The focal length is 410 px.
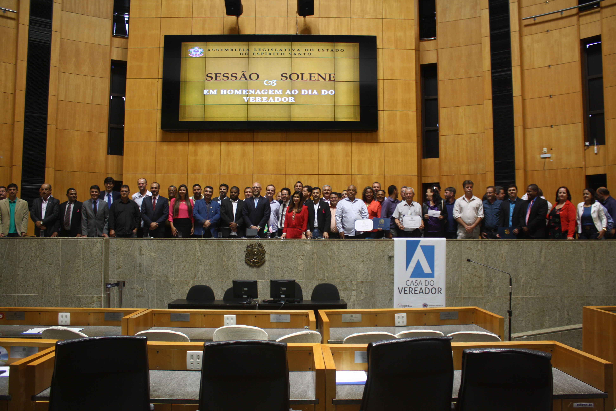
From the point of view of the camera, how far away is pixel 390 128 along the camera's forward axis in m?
10.9

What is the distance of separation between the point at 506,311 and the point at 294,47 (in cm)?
799

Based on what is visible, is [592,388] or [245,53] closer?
[592,388]

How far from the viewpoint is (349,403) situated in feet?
7.78

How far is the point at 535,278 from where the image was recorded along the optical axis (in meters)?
6.73

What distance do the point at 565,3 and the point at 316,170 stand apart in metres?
7.58

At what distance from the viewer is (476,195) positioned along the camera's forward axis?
11016mm

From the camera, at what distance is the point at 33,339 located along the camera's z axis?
3100 millimetres

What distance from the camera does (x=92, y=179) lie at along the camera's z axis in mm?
10945

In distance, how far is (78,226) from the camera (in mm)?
7383

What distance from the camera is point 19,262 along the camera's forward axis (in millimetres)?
6672

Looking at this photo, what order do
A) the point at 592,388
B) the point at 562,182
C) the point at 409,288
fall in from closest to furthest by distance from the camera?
the point at 592,388 → the point at 409,288 → the point at 562,182

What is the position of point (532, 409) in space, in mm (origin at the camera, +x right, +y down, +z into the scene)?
(1157, 1048, 2094)

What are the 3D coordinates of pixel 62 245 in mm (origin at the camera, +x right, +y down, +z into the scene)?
(-4055, 664, 6719)

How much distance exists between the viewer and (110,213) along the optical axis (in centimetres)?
722

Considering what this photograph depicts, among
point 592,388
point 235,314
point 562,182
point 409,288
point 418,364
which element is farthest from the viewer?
point 562,182

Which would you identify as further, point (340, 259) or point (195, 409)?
point (340, 259)

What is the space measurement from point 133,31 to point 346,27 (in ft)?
18.9

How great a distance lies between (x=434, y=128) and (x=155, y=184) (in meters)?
8.08

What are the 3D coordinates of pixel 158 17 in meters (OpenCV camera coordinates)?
(-4.07, -5.11, 11.06)

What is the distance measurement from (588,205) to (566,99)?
4519 mm

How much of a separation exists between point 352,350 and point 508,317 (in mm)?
4263

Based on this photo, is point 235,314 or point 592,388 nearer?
point 592,388
